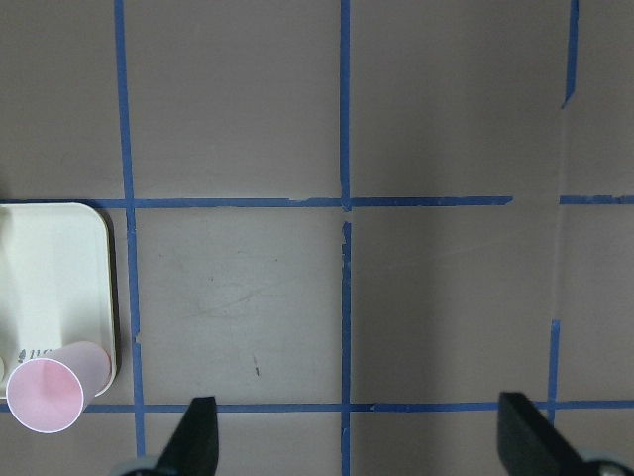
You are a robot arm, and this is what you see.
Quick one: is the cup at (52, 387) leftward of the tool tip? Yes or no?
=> yes
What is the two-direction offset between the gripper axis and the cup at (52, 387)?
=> left: 295mm, then down: 132mm
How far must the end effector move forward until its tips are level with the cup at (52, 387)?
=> around 304mm
